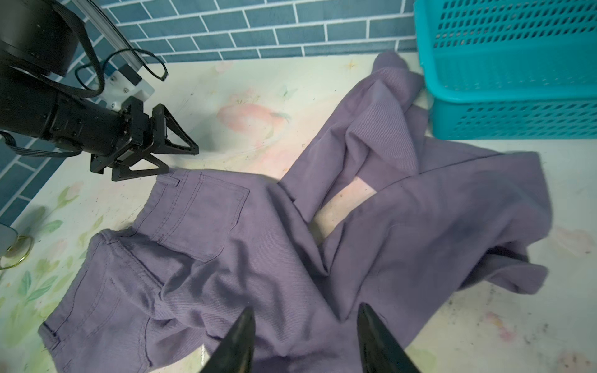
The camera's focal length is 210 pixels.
Compute the depth of the bunched leg fabric seen at column 258, row 242 in camera coordinates. Report lengths in m.
0.292m.
Which lies at a shorter distance from the camera: point column 320, row 18 or the teal basket seen at column 516, row 119?
The teal basket seen at column 516, row 119.
Along the viewing direction, how far away is point column 319, row 26? Report lengths in m.
0.462m.
Which is further off, point column 294, row 15 or point column 99, row 324?
Point column 294, row 15.
Kindly provide the distance between the bunched leg fabric seen at column 258, row 242 and the teal basket seen at column 516, row 119. Report lengths in m.
0.359m.
From this vantage point, how far off is point column 64, row 47? Report lengths in m.
0.203m.
If you stretched a string from point column 64, row 47 straight to point column 294, row 15, how long would it be? Report lengths in m.
0.403m.
